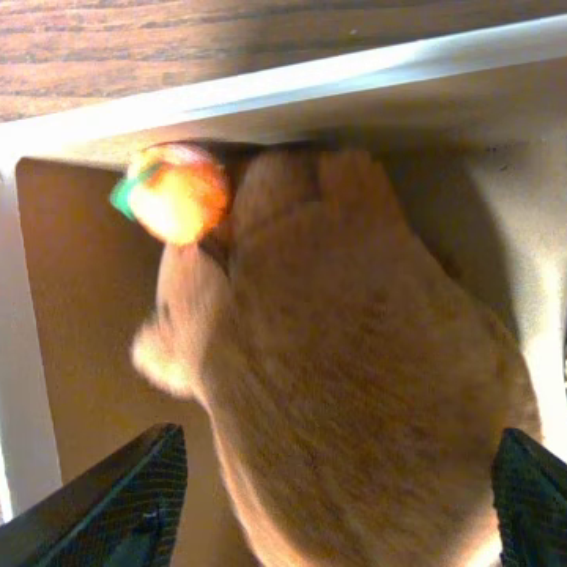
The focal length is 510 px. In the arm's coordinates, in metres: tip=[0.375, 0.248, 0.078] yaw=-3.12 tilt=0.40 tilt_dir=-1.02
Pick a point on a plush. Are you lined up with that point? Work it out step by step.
Plush: pixel (350, 369)
Where the gripper would land: (344, 444)
Error right in the picture ~ -0.001 m
Error up in the picture ~ 0.014 m
Picture right, in the arm's axes = (cos(yaw), sin(yaw)) = (cos(-3.12), sin(-3.12)) = (-1.000, -0.022)
Picture up, in the arm's axes = (-sin(yaw), cos(yaw)) = (0.022, -1.000)
Move = error right * picture right + error up * picture up = -0.001 * (-1.000, -0.022) + 0.014 * (0.022, -1.000) = (0.001, -0.014) m
Goal = tip + move = (0.375, 0.248) + (0.001, -0.014) = (0.376, 0.234) m
Length of the move = sqrt(0.001**2 + (-0.014)**2) = 0.014 m
Lined up (within 0.02 m)? 0.014 < 0.02, so yes
